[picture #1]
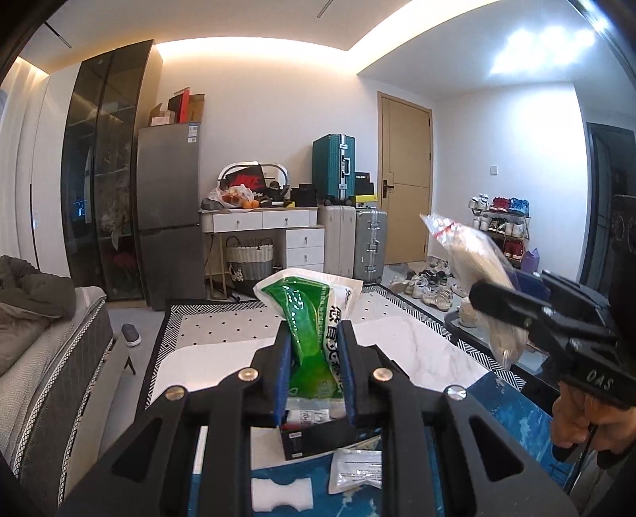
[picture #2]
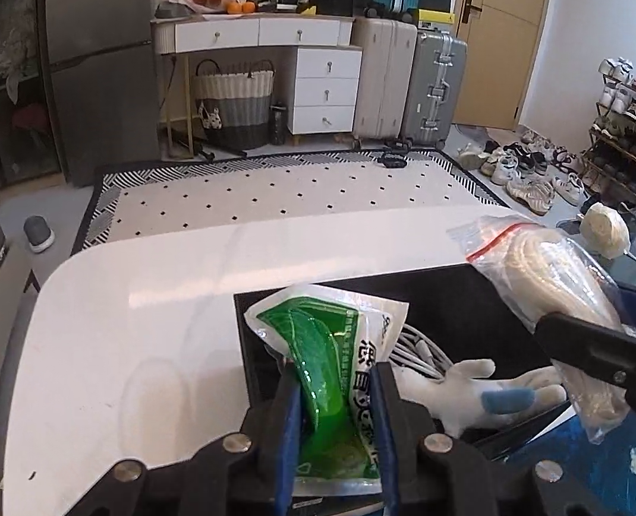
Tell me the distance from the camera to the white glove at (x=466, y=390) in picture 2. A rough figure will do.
The camera is 16 centimeters from the white glove at (x=466, y=390) in picture 2.
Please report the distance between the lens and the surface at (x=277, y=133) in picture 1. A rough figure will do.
I'd estimate 206 centimeters.
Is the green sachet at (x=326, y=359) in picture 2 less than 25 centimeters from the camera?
yes
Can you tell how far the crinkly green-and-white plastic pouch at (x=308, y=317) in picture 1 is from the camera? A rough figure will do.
About 11 centimeters.
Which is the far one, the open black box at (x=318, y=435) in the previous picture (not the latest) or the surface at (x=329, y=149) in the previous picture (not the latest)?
The surface at (x=329, y=149) in the previous picture (not the latest) lies farther out.
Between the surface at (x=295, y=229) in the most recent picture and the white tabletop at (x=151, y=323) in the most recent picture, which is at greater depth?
The surface at (x=295, y=229) in the most recent picture, it's more distant.
